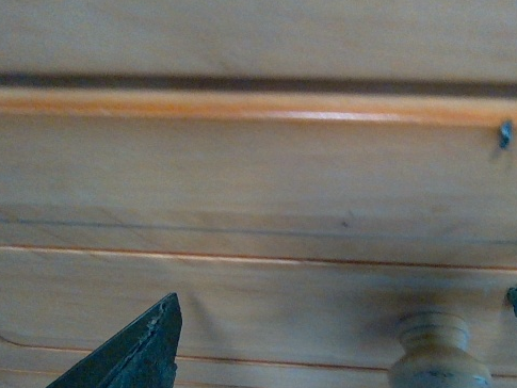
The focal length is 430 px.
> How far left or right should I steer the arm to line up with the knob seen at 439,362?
From here, 0.022 m to the right.
